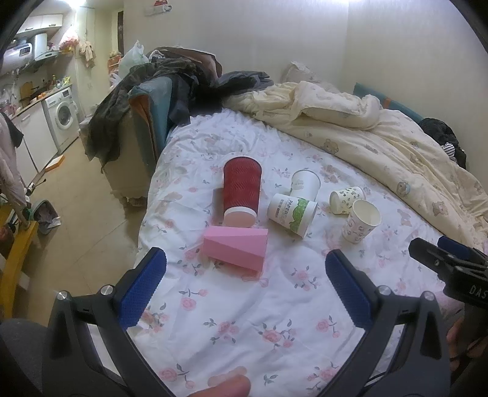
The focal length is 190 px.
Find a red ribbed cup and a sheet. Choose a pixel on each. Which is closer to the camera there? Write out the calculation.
Red ribbed cup: pixel (241, 171), depth ≈ 36.9 cm
Sheet: pixel (282, 328), depth ≈ 21.4 cm
Comparison: 21.4 < 36.9
Answer: sheet
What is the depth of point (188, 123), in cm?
64.1
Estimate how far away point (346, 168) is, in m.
0.524
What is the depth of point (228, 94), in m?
0.905
